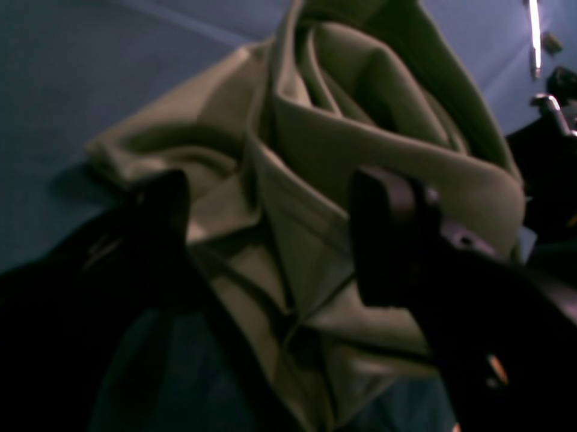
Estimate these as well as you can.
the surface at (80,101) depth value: 151 mm
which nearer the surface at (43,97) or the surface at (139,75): The surface at (43,97)
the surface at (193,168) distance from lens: 159 mm
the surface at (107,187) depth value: 150 mm
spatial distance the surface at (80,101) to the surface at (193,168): 60 mm
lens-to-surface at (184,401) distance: 149 mm
